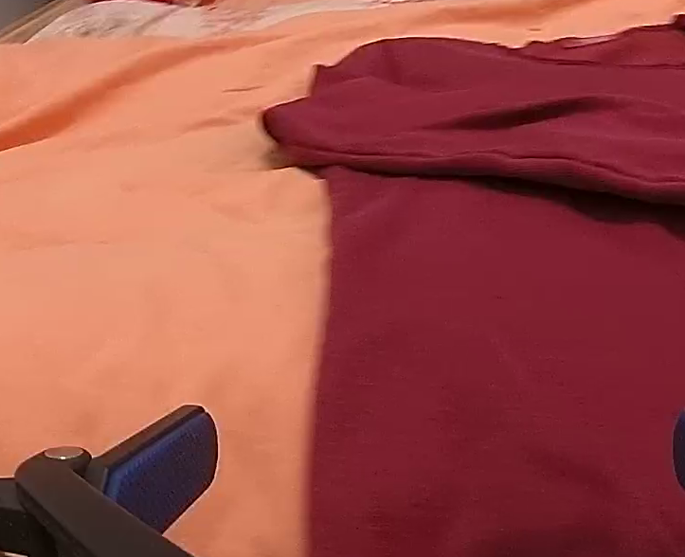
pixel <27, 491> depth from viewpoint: 3.5 in
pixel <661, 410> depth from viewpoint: 7.2 in
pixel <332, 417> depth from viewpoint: 8.0 in
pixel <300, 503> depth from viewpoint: 7.5 in
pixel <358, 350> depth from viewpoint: 8.5 in
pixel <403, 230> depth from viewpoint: 11.2 in
